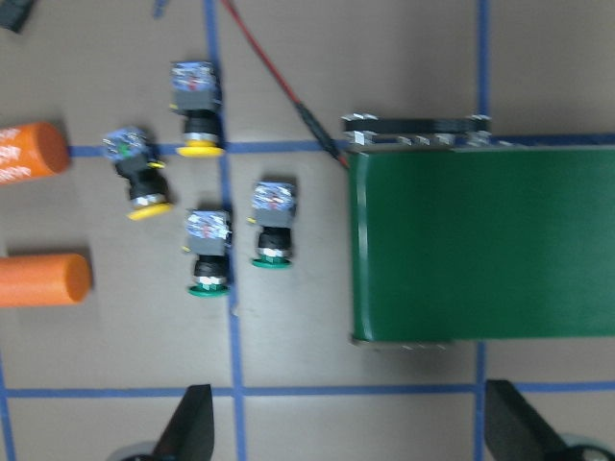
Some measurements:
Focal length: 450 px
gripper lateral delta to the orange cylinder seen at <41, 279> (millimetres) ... left by 247
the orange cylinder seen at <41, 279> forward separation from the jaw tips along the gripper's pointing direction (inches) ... 8.8
